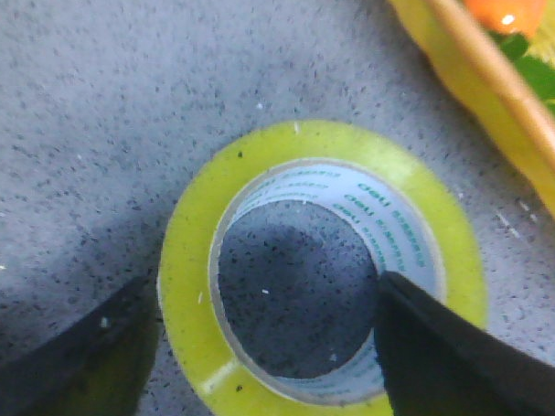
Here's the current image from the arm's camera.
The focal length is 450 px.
Still short of the tape at pixel (341, 167) after the jaws advance 10cm straight ahead? (yes/no)
No
To line the hand up with the tape at pixel (341, 167), how far left or right, and how far up or down (cm)?
Right 2.8cm; up 2.6cm
